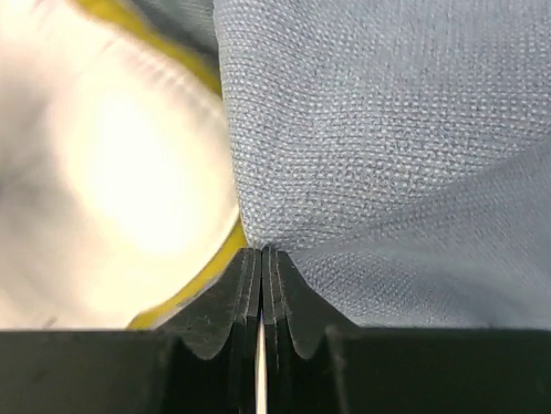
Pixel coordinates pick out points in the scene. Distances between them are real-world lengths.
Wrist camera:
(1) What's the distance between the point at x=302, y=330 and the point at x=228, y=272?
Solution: Approximately 4.1 centimeters.
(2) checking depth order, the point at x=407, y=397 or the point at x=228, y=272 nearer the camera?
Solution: Going with the point at x=407, y=397.
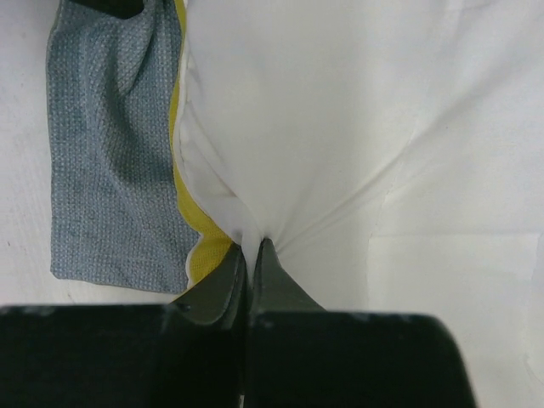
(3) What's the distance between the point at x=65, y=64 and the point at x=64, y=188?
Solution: Approximately 7.2 centimeters.
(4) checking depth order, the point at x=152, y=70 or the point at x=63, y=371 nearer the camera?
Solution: Going with the point at x=63, y=371.
